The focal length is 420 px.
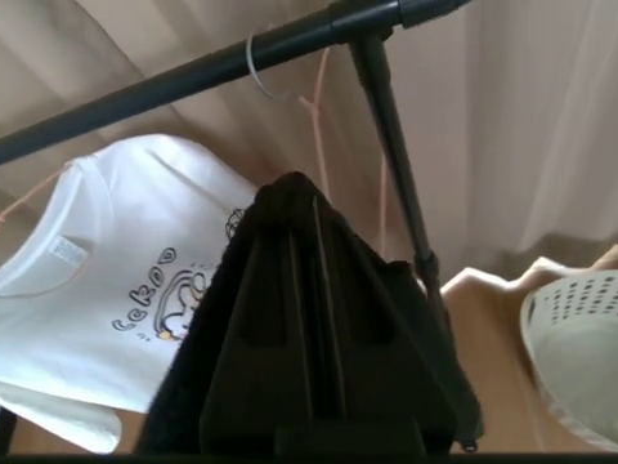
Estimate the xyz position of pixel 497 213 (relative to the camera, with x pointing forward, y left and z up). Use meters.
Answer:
(1.038, -0.444, 0.044)

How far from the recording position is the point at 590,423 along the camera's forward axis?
1.108m

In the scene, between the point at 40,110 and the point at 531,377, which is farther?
the point at 531,377

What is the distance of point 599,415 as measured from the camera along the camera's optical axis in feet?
3.645

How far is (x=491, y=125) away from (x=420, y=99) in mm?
184

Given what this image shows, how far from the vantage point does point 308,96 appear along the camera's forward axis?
2.194ft

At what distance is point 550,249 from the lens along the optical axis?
126.1 cm

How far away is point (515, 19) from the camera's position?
57.8cm

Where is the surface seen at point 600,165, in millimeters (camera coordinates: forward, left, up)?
(880, -575, 131)

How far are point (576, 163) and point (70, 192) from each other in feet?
3.004

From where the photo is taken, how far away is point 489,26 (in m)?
0.598

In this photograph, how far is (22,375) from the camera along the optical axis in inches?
21.38

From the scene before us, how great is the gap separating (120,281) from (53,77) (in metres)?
0.294

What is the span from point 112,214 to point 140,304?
0.173m

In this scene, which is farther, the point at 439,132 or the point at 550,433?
the point at 550,433

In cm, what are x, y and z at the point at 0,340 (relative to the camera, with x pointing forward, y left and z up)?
(50.4, 40.0, -14.2)

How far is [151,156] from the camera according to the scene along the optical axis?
1.814 feet

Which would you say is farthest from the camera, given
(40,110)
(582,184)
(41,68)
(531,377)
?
(531,377)

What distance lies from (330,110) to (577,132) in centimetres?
44.0

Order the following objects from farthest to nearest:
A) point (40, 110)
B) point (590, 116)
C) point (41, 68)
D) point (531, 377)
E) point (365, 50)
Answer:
point (531, 377)
point (590, 116)
point (40, 110)
point (41, 68)
point (365, 50)

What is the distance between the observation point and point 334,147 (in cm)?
77.6

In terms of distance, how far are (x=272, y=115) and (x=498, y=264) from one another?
0.929 metres
